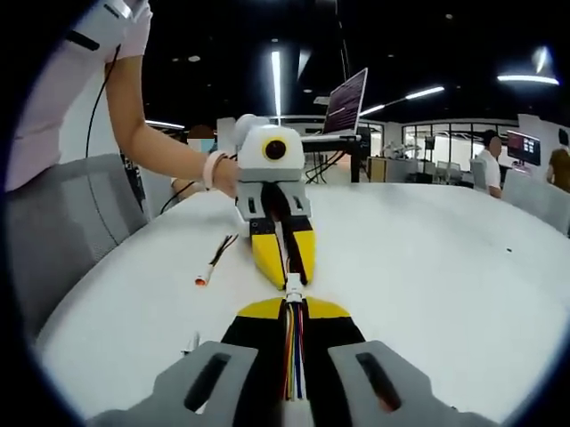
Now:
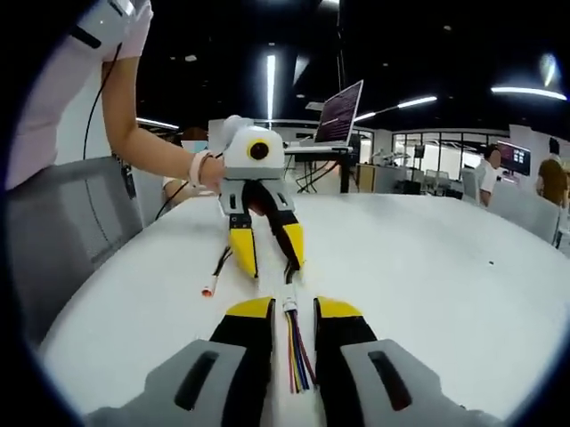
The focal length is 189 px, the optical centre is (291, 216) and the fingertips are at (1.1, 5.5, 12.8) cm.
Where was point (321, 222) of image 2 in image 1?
[330, 211]
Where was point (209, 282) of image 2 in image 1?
[204, 271]
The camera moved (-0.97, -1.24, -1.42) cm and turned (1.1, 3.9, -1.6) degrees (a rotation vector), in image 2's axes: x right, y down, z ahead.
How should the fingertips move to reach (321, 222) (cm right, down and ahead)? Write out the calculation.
Match in image 1: (330, 211)
Lens distortion: small
Corrected for the turn = (330, 211) rotated by (-1.1, -3.9, 1.6) degrees = (317, 216)
Disparity in y = 216 − 222 = -6 px, too small to triangulate
Estimated depth ≈ 35.4 cm
Right of the camera = (x − centre x) × depth / focal length = (321 − 291) × 35.4 / 189 = 5.6 cm
Down from the camera = (y − centre y) × depth / focal length = (222 − 216) × 35.4 / 189 = 1.1 cm
Offset = (right, down, depth) − fingertips = (5.6, 1.1, 35.4) − (1.1, 5.5, 12.8) = (4.5, -4.4, 22.6) cm
Between the fingers? no
